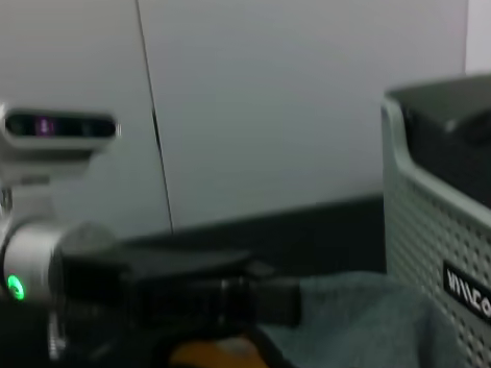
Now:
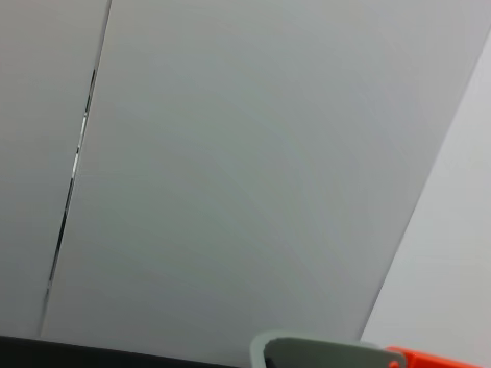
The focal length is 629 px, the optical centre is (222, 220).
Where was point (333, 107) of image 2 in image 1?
out of view
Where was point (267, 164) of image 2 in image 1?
out of view
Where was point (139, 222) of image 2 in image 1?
[221, 91]
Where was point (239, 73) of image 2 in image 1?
out of view
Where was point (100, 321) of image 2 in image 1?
[220, 196]
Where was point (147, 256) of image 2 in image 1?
[239, 121]
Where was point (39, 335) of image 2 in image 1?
[173, 226]
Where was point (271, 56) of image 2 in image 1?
out of view
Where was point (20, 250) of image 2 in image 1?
[130, 155]
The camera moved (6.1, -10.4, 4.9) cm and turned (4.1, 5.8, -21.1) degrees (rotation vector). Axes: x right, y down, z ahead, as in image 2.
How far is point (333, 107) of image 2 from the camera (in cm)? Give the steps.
Match in image 1: out of view, so can't triangulate
Estimated depth ≈ 68.1 cm
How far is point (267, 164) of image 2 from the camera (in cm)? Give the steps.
Match in image 1: out of view, so can't triangulate
Estimated depth ≈ 69.1 cm
